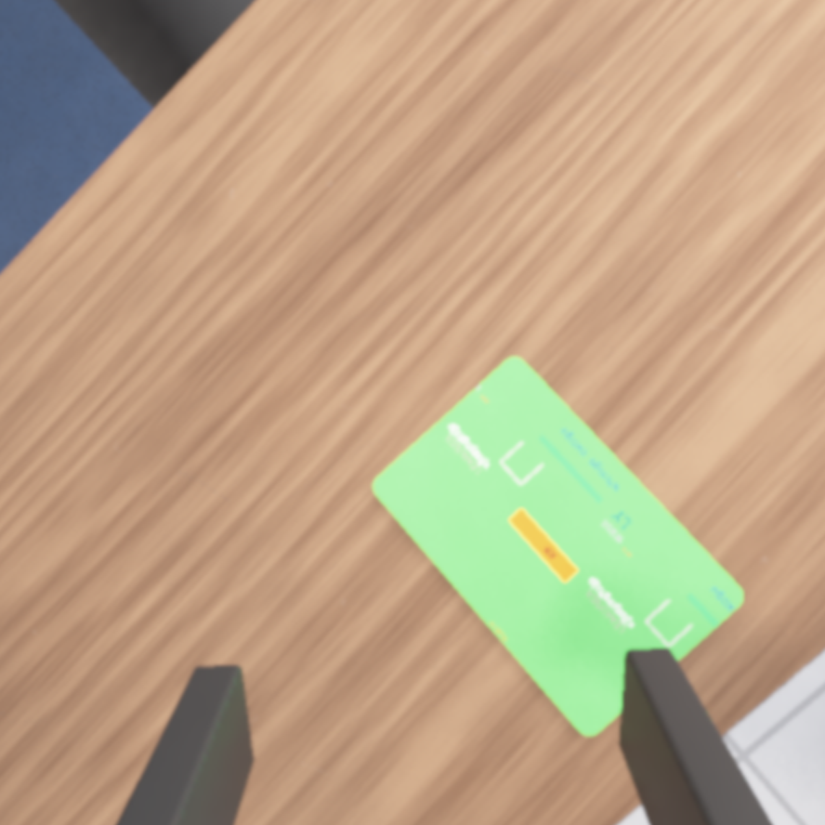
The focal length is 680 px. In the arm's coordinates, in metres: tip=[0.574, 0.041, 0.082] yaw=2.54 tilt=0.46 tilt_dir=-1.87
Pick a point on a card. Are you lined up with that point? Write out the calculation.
Card: at (553, 542)
Where the gripper would land: (471, 636)
Offset right in the picture ≈ 0.023 m
Offset up in the picture ≈ 0.023 m
Picture right, in the arm's axes = (cos(yaw), sin(yaw)) = (cos(2.54), sin(2.54)) = (-0.824, 0.566)
Picture up, in the arm's axes = (-sin(yaw), cos(yaw)) = (-0.566, -0.824)
Move = offset right × picture right + offset up × picture up = 0.023 × (-0.824, 0.566) + 0.023 × (-0.566, -0.824) = (-0.032, -0.006) m
New position = tip + move = (0.574, 0.041) + (-0.032, -0.006) = (0.542, 0.035) m
Distance to move = √((-0.032)² + (-0.006)²) = 0.033 m
Lined up (within 0.02 m)? 0.033 ≥ 0.02, so no
